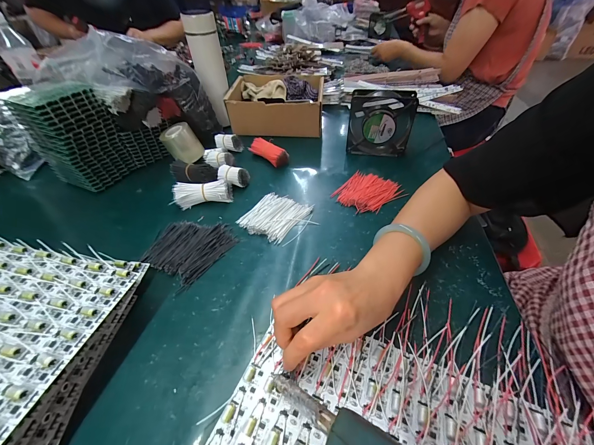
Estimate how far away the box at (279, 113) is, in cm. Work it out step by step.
Edge pixels: (224, 103), (321, 105)
Real size ≈ 23.9 cm
Size in pixels = √((321 − 224)² + (105 − 103)²) = 97 px
Focal length ≈ 250 px
Distance from the camera = focal length × real size / size in pixels = 250 × 23.9 / 97 = 61.6 cm
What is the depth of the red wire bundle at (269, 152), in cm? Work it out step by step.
Edge pixels: (252, 141), (287, 163)
Real size ≈ 8.7 cm
Size in pixels = √((287 − 252)² + (163 − 141)²) = 41 px
Distance from the camera = focal length × real size / size in pixels = 250 × 8.7 / 41 = 53.0 cm
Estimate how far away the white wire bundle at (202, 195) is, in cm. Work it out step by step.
Edge pixels: (173, 196), (232, 192)
Real size ≈ 10.2 cm
Size in pixels = √((232 − 173)² + (196 − 192)²) = 59 px
Distance from the camera = focal length × real size / size in pixels = 250 × 10.2 / 59 = 43.2 cm
